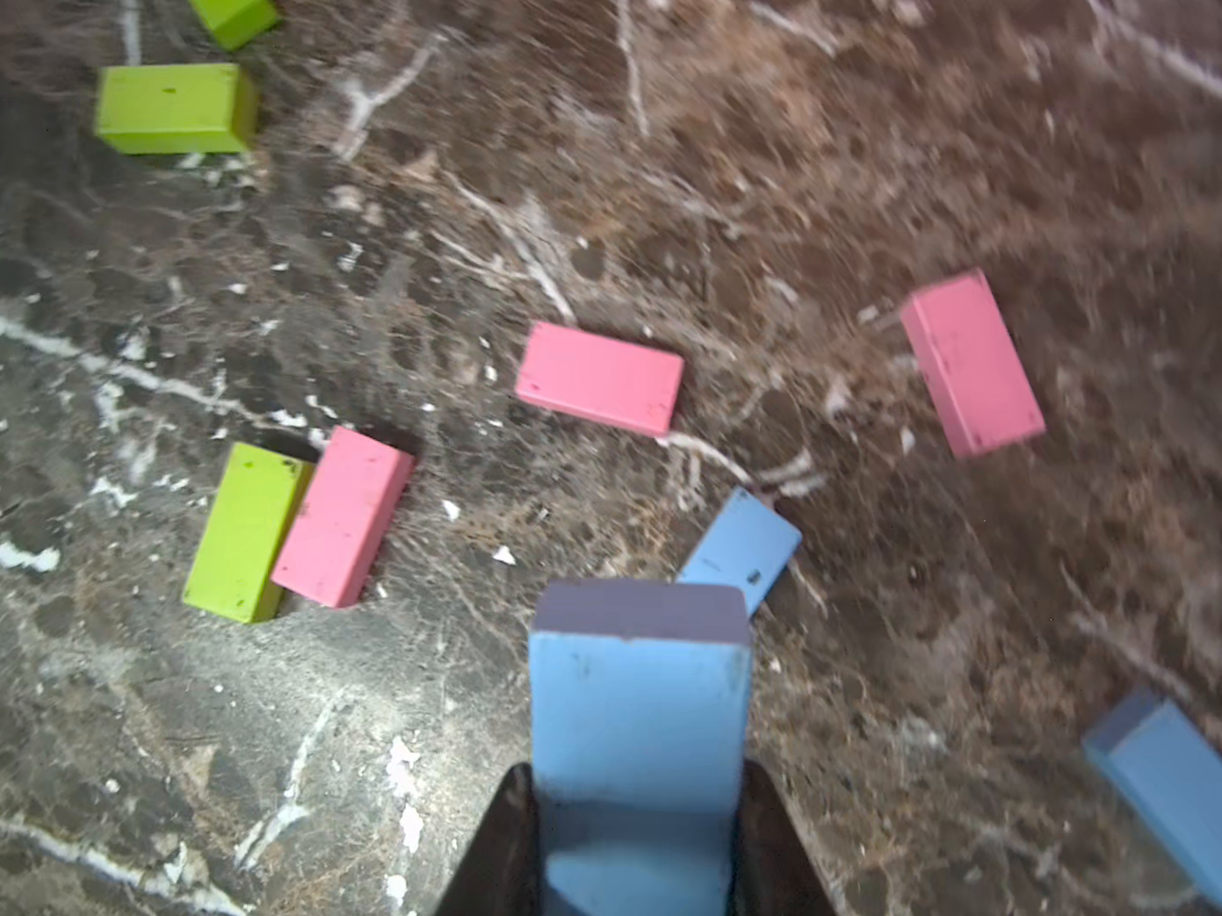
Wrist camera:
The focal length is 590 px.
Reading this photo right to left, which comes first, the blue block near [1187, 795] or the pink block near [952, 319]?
the blue block
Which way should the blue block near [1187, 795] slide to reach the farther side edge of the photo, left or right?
left
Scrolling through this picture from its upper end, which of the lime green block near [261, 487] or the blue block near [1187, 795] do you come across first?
the lime green block
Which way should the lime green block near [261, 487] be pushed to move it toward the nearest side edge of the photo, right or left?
left
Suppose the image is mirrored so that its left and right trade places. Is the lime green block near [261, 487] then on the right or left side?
right
